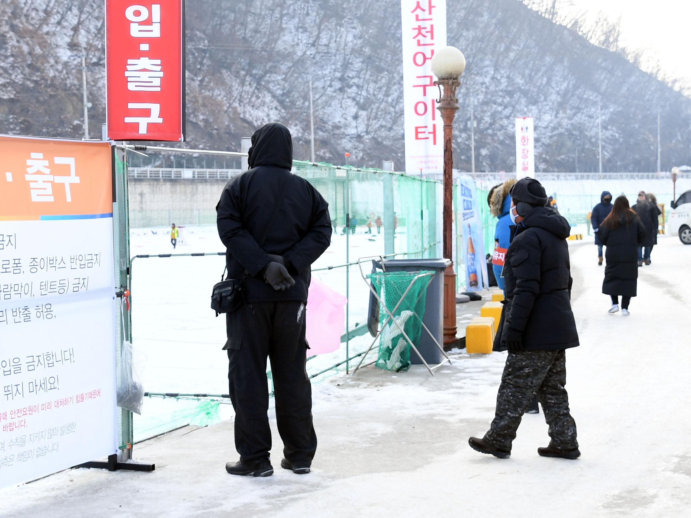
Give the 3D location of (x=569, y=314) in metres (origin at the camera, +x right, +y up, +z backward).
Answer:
(1.41, -0.35, -5.53)

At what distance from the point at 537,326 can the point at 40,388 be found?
292 centimetres

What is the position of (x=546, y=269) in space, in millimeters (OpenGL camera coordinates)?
(1258, -64, -5500)

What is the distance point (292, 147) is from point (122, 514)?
2.22 meters

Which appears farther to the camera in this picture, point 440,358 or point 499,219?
point 499,219

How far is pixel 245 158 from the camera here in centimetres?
723

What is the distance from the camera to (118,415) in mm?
5203

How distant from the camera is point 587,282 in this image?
18.8 metres

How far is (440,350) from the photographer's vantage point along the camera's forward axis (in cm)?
915

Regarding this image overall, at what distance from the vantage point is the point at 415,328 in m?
9.00

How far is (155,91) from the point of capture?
6.92m

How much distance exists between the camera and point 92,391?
16.2ft

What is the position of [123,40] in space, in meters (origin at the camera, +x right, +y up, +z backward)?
(-1.76, 1.74, -7.00)

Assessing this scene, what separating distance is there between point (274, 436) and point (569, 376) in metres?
3.43

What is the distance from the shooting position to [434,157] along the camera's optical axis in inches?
594

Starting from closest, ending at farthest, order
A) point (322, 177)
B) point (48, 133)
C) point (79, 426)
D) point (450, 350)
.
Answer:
point (79, 426)
point (322, 177)
point (450, 350)
point (48, 133)

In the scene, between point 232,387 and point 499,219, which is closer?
point 232,387

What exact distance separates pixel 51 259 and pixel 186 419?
3.25 metres

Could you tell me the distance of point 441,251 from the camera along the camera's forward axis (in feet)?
55.6

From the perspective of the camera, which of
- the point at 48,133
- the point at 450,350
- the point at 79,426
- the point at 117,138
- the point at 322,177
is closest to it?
the point at 79,426

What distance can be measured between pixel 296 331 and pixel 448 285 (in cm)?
547

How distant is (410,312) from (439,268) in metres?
0.66

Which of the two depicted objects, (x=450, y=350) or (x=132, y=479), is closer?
(x=132, y=479)
